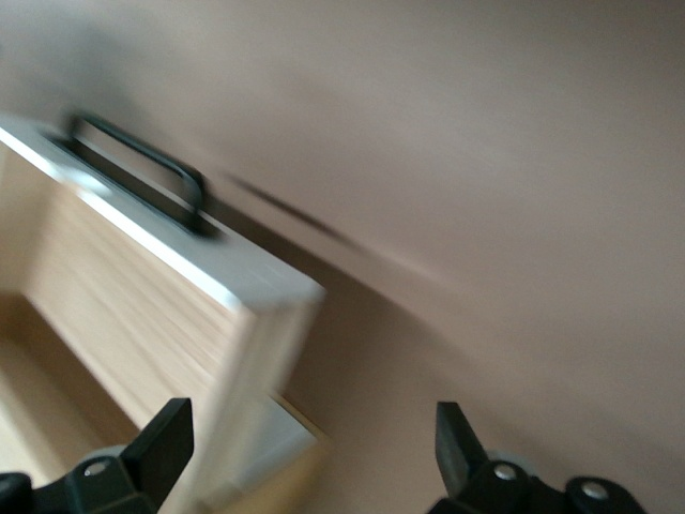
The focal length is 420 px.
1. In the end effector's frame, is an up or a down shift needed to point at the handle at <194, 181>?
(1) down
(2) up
(2) up
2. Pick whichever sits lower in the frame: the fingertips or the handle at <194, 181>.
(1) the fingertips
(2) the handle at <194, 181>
(1) the fingertips
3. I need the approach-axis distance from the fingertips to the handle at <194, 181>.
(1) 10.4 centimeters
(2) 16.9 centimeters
(2) 16.9 centimeters
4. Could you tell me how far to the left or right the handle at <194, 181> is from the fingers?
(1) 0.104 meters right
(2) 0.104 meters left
(2) 0.104 meters left
